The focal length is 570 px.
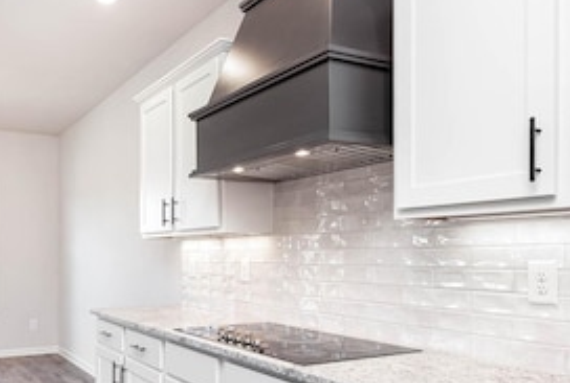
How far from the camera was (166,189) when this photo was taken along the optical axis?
3.30m

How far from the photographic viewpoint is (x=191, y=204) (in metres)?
3.04

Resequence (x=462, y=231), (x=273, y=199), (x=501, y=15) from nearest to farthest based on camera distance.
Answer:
(x=501, y=15), (x=462, y=231), (x=273, y=199)

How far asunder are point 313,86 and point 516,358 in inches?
42.6

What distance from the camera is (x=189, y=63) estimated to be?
10.2 feet

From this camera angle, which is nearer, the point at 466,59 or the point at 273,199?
the point at 466,59

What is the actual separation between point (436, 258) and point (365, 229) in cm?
38

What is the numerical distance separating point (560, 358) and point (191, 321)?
1.76m

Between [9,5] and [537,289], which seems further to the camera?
[9,5]

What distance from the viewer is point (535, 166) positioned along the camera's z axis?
1.57 m

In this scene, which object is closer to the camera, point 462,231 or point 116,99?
point 462,231

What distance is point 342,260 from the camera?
253cm

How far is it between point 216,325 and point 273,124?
110 cm

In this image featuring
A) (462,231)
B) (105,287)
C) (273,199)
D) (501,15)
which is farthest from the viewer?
(105,287)

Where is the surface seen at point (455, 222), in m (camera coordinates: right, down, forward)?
(0.56, 0.12, 2.08)

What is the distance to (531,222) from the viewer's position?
1.89m

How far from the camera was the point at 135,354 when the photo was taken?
9.20 ft

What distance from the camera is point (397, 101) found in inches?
77.1

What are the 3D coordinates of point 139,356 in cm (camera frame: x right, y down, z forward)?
(-75, 84, 276)

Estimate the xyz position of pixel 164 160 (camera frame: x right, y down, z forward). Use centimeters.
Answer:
(-72, -17, 335)

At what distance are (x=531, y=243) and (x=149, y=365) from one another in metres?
1.72

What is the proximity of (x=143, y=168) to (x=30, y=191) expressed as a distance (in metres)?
3.59

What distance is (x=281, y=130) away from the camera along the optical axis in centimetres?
216
